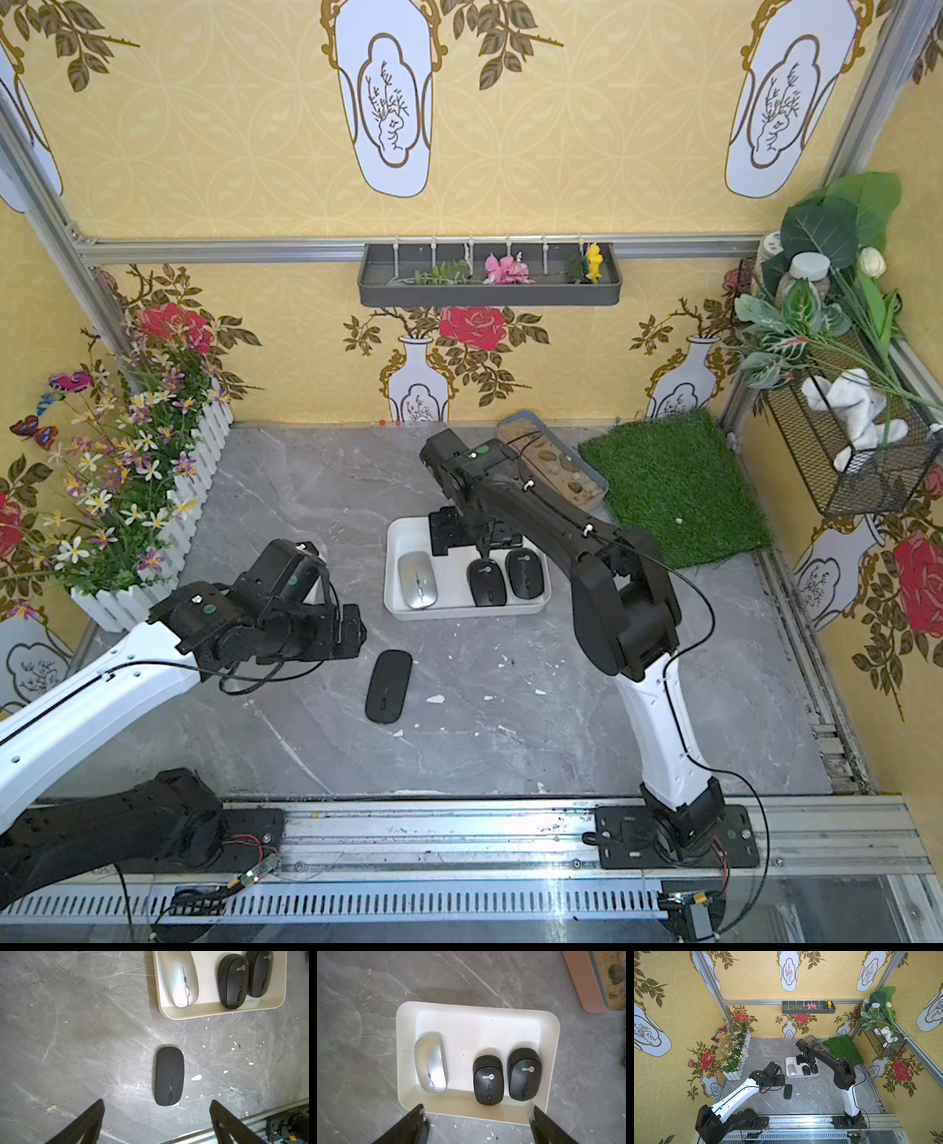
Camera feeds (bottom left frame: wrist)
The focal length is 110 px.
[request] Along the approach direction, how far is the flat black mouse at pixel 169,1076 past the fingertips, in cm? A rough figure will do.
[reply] 9
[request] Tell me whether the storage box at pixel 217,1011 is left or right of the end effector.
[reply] right
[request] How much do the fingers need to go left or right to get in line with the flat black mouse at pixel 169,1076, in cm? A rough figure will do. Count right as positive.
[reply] +3
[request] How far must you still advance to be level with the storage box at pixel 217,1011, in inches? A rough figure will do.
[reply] 7
